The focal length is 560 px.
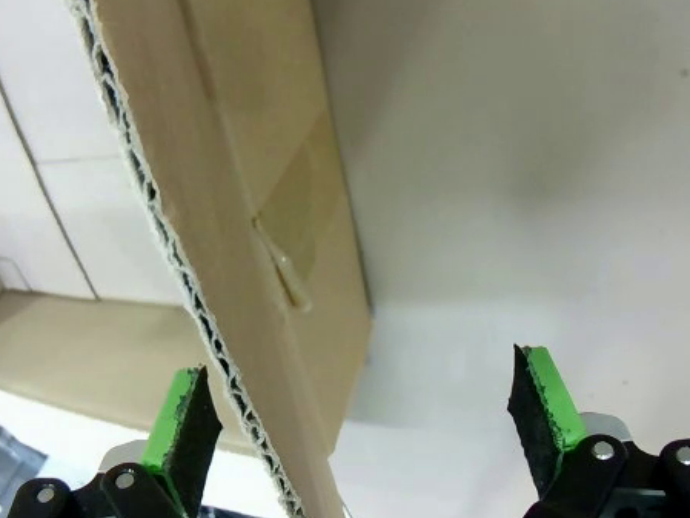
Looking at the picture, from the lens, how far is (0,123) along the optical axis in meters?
0.33

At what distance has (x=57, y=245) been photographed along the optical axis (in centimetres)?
39.1

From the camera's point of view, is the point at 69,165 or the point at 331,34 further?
the point at 69,165

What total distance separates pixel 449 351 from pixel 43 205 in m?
0.30

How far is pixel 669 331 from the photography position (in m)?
0.29

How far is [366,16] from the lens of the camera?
0.23m

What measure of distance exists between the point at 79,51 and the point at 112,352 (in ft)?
0.67

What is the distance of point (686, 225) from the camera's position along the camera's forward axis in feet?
0.82

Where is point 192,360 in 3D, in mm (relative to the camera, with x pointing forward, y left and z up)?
(349, 98, -66)

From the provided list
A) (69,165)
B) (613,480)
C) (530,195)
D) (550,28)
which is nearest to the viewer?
(613,480)

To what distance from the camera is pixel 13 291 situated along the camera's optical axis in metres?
0.45

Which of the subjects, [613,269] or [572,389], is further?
[572,389]

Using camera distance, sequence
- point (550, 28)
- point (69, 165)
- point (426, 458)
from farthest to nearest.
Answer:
point (426, 458) > point (69, 165) > point (550, 28)

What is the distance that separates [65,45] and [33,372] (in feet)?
0.76

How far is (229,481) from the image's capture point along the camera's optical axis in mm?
336

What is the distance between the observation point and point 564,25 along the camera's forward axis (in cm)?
20.9

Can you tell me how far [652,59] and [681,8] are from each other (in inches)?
1.06

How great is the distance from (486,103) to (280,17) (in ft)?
0.33

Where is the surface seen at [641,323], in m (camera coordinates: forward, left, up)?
(0.298, -0.174, -0.039)

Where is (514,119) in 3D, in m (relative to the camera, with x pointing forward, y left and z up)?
(0.244, -0.078, 0.064)

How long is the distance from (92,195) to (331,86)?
0.609ft

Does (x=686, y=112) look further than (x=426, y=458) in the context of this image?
No

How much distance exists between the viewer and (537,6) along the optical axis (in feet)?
0.68
